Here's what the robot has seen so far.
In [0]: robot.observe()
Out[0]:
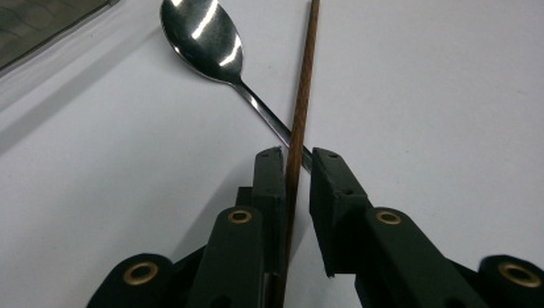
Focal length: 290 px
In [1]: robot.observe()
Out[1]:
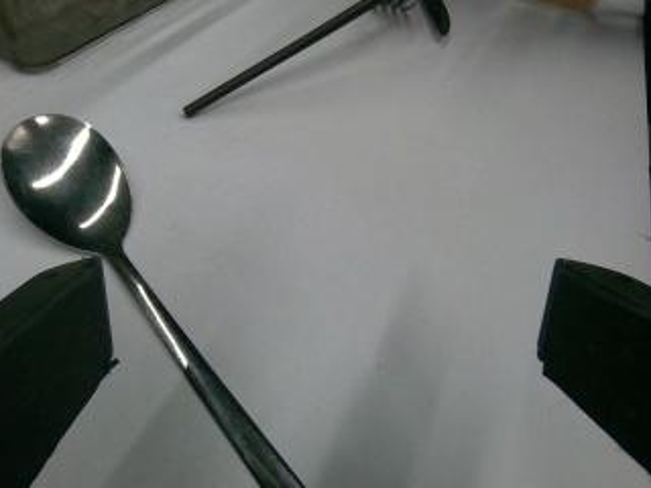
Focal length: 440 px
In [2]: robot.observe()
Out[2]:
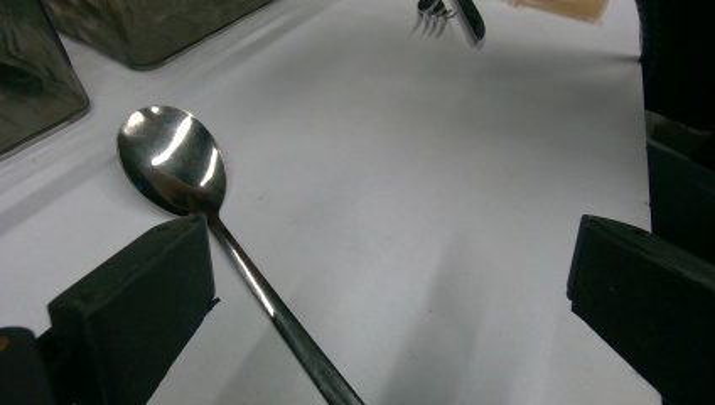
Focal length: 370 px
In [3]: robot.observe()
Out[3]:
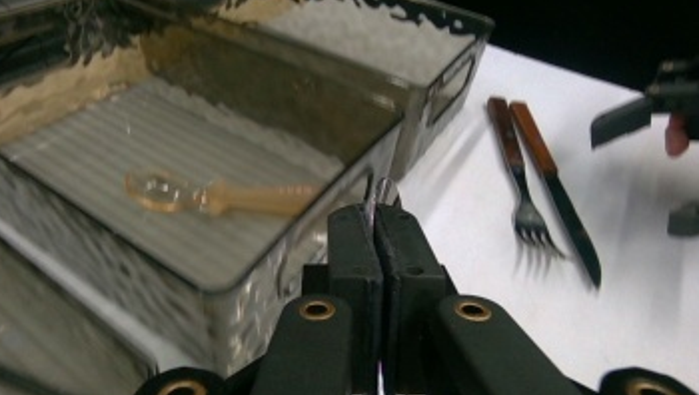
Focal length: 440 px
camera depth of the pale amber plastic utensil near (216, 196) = 271 mm
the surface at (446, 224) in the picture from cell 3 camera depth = 293 mm
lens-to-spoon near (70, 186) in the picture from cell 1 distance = 135 mm
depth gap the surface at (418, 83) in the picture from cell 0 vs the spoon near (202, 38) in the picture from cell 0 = 26 mm
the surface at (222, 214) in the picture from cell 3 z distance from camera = 271 mm
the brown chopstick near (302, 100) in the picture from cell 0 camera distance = 144 mm
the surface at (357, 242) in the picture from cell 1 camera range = 164 mm
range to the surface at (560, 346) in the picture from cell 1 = 78 mm
